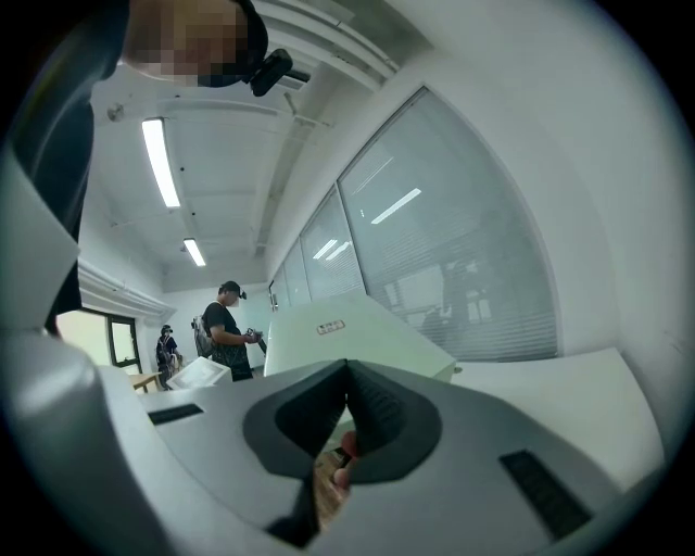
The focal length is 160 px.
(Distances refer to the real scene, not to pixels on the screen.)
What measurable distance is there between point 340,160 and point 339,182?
234mm

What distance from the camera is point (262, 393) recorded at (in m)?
0.061

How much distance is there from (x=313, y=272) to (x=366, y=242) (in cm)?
97.1

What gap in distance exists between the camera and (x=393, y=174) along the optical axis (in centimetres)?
95.6

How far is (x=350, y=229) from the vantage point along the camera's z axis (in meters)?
1.347

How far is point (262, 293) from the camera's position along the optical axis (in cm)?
432.3

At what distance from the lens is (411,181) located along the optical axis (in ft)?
2.854

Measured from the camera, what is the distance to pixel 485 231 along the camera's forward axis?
60.0 cm

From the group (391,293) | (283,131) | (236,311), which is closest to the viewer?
(391,293)

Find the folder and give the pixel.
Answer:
(348,331)

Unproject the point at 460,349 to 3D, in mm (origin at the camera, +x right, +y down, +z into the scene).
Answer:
(588, 364, 723)

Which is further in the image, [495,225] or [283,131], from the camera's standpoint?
[283,131]

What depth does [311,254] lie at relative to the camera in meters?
1.999

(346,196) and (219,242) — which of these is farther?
(219,242)

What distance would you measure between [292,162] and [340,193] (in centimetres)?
154.3

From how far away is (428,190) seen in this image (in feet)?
2.604

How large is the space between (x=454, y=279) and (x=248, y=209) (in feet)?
11.591

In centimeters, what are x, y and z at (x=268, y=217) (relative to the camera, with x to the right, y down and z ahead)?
(-176.9, -137.4, 329.8)
